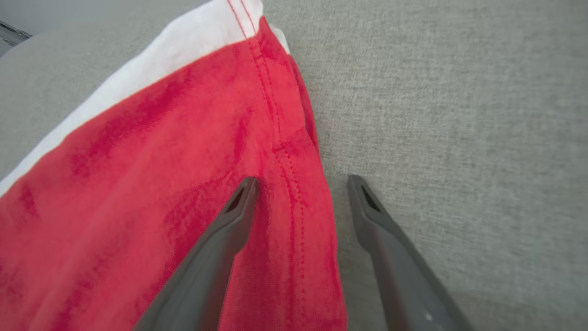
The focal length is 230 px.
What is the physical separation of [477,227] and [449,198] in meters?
0.013

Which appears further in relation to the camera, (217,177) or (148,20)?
(148,20)

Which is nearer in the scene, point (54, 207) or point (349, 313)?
point (349, 313)

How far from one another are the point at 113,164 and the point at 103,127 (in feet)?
0.071

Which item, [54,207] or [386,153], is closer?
[386,153]

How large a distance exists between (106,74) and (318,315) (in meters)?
0.238

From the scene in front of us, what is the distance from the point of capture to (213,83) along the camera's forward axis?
0.385 feet

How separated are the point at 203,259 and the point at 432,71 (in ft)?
0.391

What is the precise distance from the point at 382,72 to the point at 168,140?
0.114 metres

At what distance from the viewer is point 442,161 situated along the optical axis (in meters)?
0.090

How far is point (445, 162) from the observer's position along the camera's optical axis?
0.089 meters

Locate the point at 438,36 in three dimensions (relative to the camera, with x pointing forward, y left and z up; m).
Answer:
(0.106, -0.069, 0.061)

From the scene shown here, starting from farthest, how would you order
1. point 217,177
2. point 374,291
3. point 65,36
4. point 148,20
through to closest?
point 65,36
point 148,20
point 217,177
point 374,291

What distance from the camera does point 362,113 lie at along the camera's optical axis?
106mm

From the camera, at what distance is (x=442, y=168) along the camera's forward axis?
0.089 meters

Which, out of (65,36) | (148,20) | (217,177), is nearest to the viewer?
(217,177)

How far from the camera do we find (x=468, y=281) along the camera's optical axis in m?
0.077

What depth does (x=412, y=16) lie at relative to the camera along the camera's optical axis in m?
0.115

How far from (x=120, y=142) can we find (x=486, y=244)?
0.178m

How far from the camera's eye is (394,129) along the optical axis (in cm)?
9.9

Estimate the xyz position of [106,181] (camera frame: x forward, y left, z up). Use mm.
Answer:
(128, 109, -10)

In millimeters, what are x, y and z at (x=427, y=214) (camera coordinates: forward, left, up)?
(86, -51, -19)

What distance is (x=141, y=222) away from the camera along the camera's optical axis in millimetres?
111
